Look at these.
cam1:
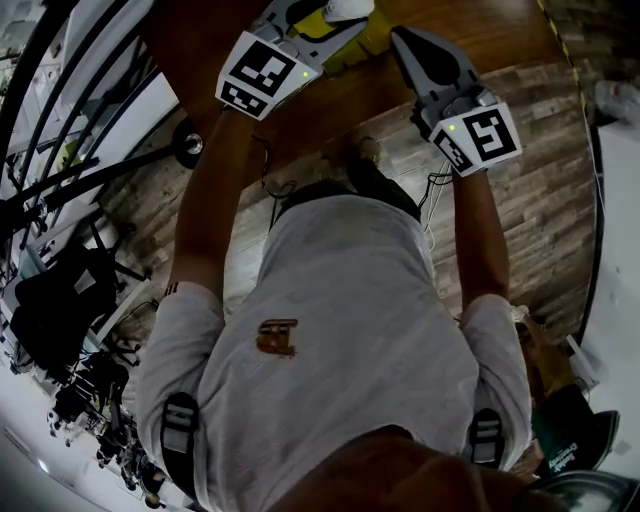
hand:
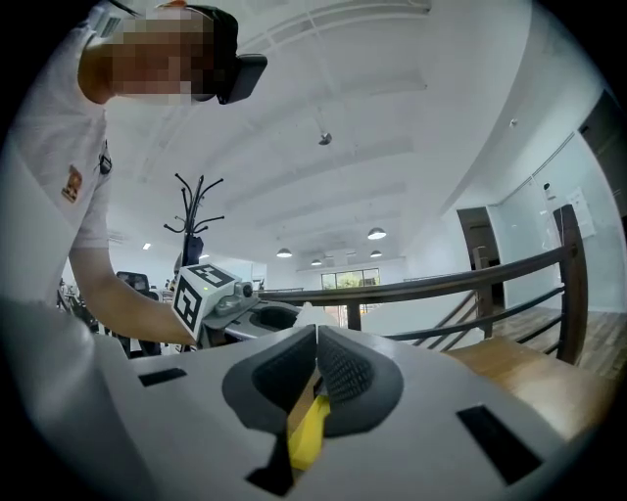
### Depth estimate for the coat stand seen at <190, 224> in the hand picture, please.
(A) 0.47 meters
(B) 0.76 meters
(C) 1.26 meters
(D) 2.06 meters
B

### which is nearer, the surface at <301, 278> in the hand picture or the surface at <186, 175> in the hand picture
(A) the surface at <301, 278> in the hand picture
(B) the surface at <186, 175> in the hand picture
B

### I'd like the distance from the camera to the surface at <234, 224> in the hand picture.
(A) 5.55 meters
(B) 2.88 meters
A

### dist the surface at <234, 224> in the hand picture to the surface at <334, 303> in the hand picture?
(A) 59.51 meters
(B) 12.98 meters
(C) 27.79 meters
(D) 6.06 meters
D

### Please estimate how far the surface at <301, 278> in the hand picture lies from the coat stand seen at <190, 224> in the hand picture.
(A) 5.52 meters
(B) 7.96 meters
B

